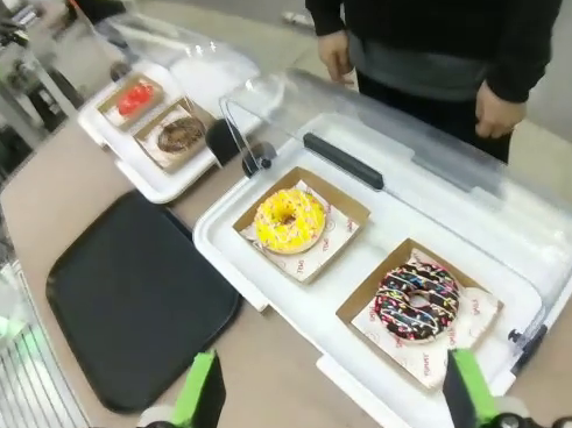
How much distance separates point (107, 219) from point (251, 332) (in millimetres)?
362

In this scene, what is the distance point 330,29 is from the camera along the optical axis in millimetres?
821

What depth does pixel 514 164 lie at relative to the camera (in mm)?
1401

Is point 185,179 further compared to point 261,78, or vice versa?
point 185,179

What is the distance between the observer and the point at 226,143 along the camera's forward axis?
0.664 metres

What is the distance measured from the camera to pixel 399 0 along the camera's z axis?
60.3 cm

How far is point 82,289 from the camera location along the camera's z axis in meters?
0.637

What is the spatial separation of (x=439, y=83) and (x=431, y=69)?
0.101ft

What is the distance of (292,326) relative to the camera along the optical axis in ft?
1.555

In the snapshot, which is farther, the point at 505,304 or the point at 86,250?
the point at 86,250

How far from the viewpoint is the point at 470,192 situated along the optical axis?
34.2cm

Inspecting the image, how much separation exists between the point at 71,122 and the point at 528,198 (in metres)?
0.988

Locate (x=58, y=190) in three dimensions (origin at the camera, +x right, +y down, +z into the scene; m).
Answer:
(-0.480, -0.054, 0.801)

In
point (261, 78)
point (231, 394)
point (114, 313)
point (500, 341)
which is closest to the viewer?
point (500, 341)

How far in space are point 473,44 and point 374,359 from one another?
1.688ft

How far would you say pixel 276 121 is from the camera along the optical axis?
447 millimetres

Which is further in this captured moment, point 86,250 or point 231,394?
point 86,250

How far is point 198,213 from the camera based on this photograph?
0.644 m

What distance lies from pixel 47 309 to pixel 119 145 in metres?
0.349

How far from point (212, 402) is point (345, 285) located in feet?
1.282

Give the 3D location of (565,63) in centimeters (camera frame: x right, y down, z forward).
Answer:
(135.7, -76.5, 165.7)

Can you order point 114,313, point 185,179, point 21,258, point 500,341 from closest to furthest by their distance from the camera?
point 500,341, point 114,313, point 185,179, point 21,258

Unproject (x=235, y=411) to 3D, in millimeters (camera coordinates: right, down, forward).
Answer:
(-62, 232, 458)
